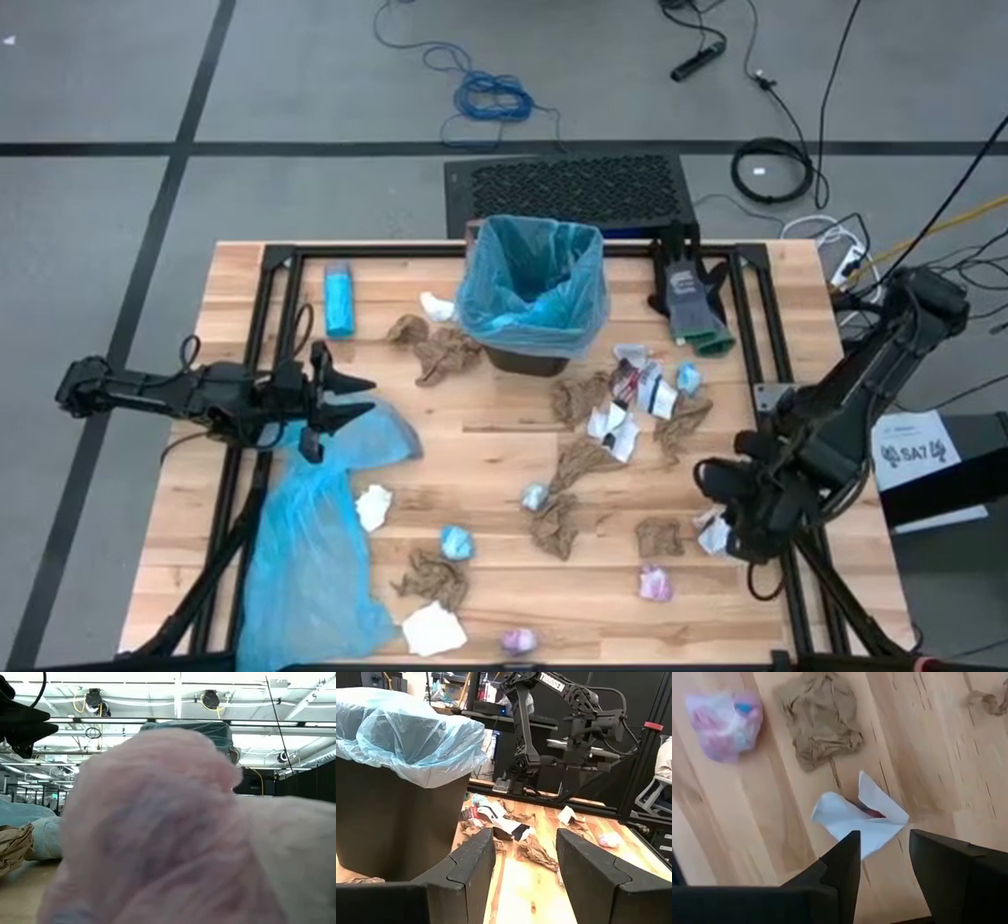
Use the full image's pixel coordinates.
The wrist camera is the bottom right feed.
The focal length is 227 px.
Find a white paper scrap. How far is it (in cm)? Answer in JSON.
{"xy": [859, 815], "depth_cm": 18.9}
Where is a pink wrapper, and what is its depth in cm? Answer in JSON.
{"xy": [723, 714], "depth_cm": 16.9}
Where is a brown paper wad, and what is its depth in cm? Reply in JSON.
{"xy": [819, 715], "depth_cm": 17.8}
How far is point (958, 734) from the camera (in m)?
0.17
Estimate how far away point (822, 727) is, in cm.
18.1
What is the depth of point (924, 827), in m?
0.19
